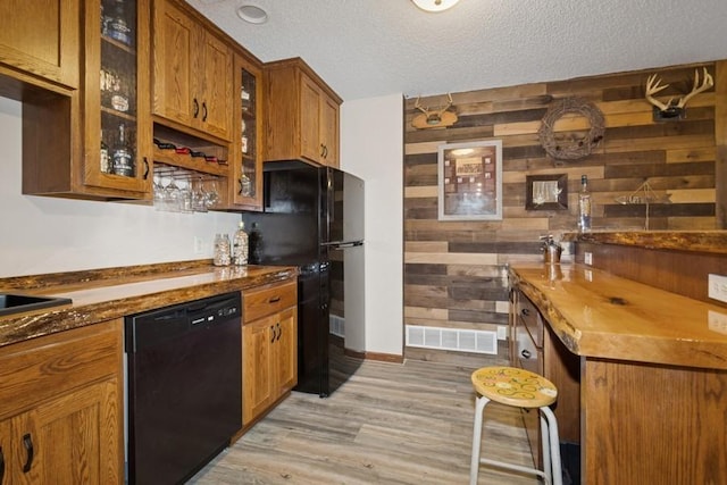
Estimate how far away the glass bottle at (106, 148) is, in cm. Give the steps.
Endpoints: (103, 129), (104, 173)
True size ≈ 20.4 cm
Size in pixels = √((104 - 103)² + (173 - 129)²) = 44 px
Focal length ≈ 340 px
Distance from the camera = focal length × true size / size in pixels = 340 × 20.4 / 44 = 157.6 cm
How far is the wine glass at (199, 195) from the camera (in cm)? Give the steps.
Endpoints: (197, 178), (201, 212)
True size ≈ 23.6 cm
Size in pixels = √((201 - 197)² + (212 - 178)²) = 34 px
Distance from the camera = focal length × true size / size in pixels = 340 × 23.6 / 34 = 236.0 cm
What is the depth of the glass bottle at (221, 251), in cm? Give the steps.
Endpoints: (222, 233), (221, 266)
True size ≈ 24.8 cm
Size in pixels = √((222 - 221)² + (266 - 233)²) = 33 px
Distance from the camera = focal length × true size / size in pixels = 340 × 24.8 / 33 = 255.5 cm
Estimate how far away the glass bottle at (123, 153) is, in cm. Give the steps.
Endpoints: (121, 122), (123, 176)
True size ≈ 26.5 cm
Size in pixels = √((123 - 121)² + (176 - 122)²) = 54 px
Distance from the camera = focal length × true size / size in pixels = 340 × 26.5 / 54 = 166.9 cm
